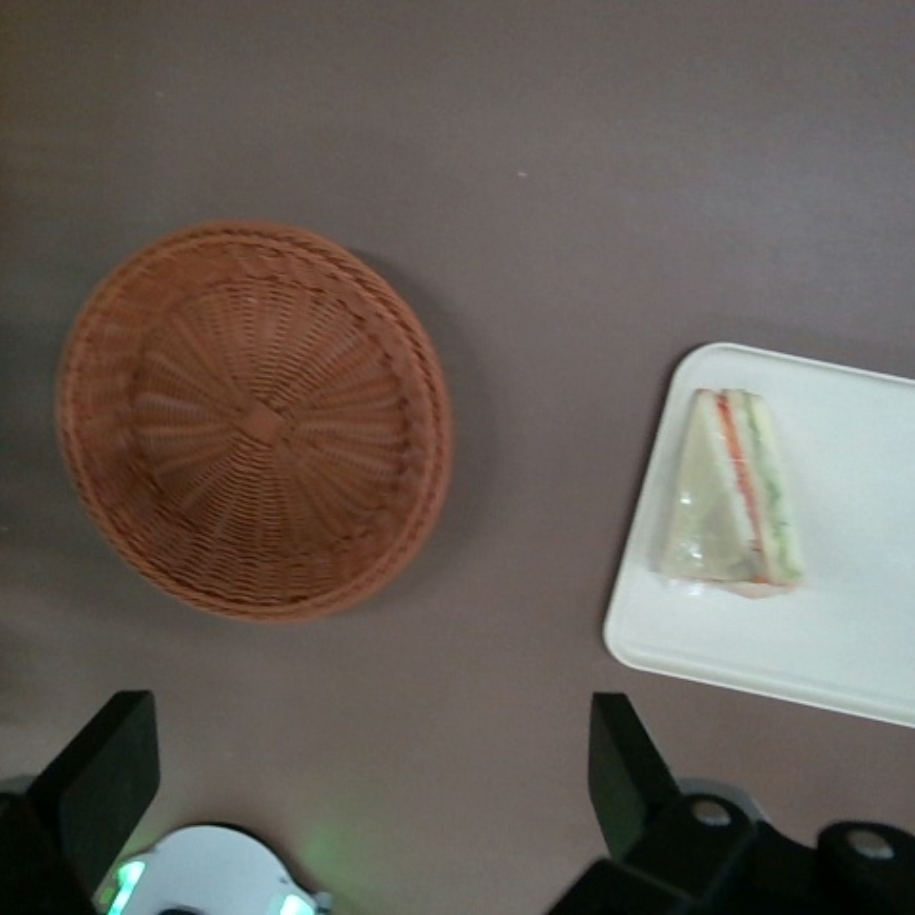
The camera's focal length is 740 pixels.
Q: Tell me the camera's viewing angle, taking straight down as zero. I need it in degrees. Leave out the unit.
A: 15
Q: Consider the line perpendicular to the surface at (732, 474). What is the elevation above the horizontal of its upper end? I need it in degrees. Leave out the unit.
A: 88
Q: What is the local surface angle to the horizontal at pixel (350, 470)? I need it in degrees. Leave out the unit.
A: 2
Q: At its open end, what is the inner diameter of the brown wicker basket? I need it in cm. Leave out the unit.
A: 27
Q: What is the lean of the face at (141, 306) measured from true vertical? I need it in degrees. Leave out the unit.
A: 42
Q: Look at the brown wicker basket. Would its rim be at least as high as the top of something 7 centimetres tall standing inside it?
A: Nope
